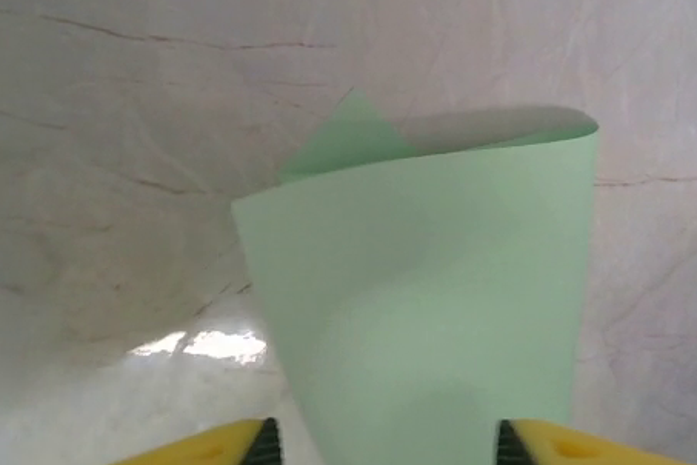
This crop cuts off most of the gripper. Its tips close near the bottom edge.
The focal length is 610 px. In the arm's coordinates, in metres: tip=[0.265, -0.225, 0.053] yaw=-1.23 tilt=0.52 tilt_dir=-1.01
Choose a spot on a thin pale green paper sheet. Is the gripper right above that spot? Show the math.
Thin pale green paper sheet: pixel (419, 281)
Going straight down, the gripper lands at: (302, 350)
Error right in the picture: about 0.025 m
Error up in the picture: about 0.010 m
Picture right, in the arm's axes = (cos(yaw), sin(yaw)) = (cos(-1.23), sin(-1.23)) = (0.334, -0.942)
Picture up, in the arm's axes = (-sin(yaw), cos(yaw)) = (0.942, 0.334)
Move = error right * picture right + error up * picture up = 0.025 * (0.334, -0.942) + 0.010 * (0.942, 0.334) = (0.018, -0.020) m
Target = tip + move = (0.265, -0.225) + (0.018, -0.020) = (0.283, -0.245) m
Length of the move = sqrt(0.018^2 + (-0.020)^2) = 0.027 m
Lined up (within 0.02 m)? 0.027 >= 0.02, so no
